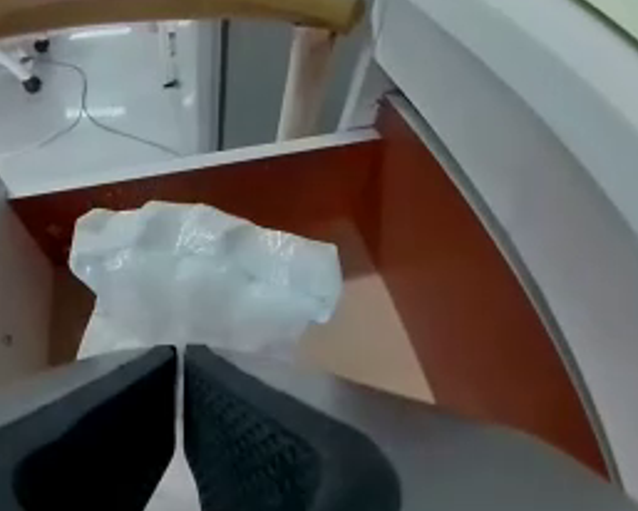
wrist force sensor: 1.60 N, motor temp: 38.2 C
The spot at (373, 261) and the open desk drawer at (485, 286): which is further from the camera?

spot at (373, 261)

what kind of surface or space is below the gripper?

It's over an open drawer or compartment with reddish-brown sides and a lighter tan bottom.

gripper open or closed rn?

It looks closed, or very nearly so, with the two dark fingertips almost touching.

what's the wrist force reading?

The wrist force reads 1.60 N.

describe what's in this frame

Two dark gripper fingers nearly together in front of a crinkled white, plastic-looking item, over an open compartment with reddish-brown sides, with a pale floor and a cable behind.

